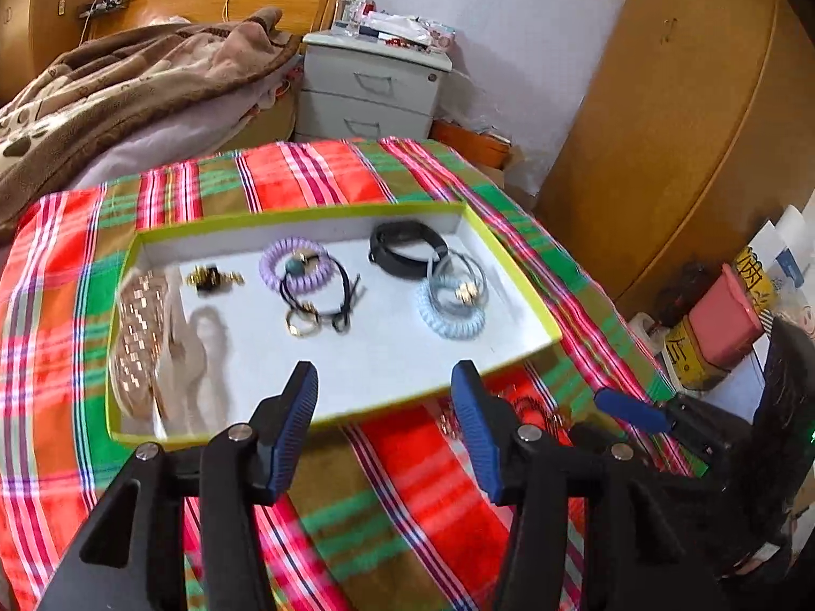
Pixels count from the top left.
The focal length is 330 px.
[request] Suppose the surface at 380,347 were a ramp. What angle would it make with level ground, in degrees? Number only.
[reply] 0
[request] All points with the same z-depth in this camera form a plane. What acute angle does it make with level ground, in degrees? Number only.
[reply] 41
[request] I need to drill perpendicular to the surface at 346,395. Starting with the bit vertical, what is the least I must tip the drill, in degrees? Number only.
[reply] 1
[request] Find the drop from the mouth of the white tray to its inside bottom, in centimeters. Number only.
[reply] 3
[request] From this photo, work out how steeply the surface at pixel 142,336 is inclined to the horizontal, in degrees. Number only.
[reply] 2
